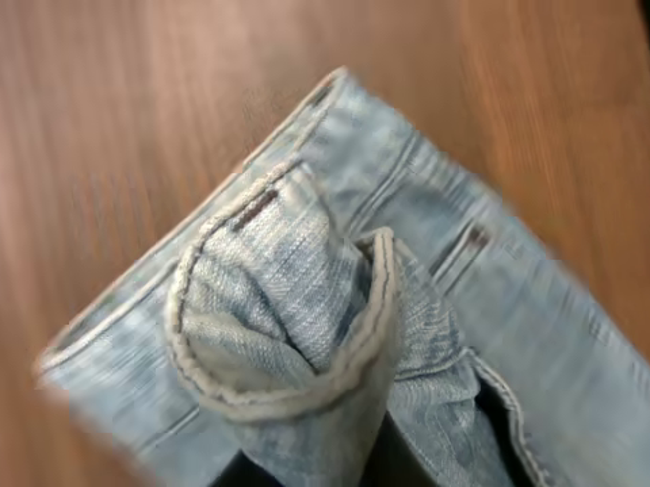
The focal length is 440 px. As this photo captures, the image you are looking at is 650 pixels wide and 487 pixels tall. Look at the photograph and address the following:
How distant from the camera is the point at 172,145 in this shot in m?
0.181

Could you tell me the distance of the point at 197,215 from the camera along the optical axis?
0.597 feet

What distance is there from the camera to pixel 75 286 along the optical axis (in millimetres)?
171

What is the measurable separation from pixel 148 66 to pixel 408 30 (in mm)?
120

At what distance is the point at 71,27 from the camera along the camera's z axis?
17.1 cm

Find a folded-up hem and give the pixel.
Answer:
(289, 337)

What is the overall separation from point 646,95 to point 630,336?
0.139 metres

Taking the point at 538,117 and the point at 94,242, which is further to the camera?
the point at 538,117

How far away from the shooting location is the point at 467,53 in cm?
21.8

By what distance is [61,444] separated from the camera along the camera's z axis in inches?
6.66

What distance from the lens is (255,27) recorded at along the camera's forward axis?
19.0cm

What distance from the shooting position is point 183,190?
0.182 m

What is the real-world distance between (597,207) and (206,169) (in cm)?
20.7

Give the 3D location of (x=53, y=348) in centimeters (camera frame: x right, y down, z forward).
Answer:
(-10.4, 4.0, 16.8)

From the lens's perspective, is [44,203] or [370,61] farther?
[370,61]

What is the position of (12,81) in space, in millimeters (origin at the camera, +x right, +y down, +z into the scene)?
(-118, -61, 166)

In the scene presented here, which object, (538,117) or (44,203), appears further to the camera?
(538,117)

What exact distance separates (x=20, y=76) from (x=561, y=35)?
0.256 m
